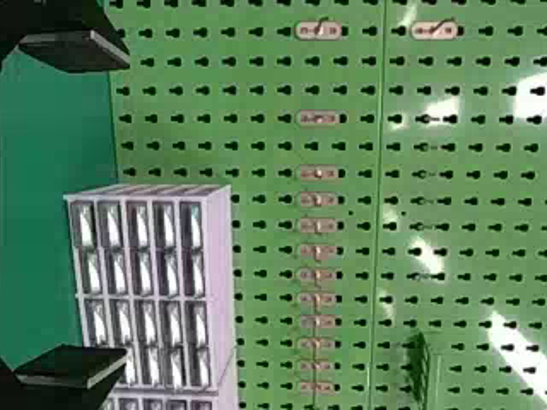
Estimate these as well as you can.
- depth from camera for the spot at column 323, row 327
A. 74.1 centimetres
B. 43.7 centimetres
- A
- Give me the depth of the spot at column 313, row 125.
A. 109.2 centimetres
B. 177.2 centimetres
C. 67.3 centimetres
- C
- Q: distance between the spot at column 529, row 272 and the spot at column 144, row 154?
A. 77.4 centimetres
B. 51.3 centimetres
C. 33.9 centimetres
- A
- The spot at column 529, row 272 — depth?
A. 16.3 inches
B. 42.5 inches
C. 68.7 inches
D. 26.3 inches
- D
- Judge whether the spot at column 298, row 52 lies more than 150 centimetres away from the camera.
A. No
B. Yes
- A
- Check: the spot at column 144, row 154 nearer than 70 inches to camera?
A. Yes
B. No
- A
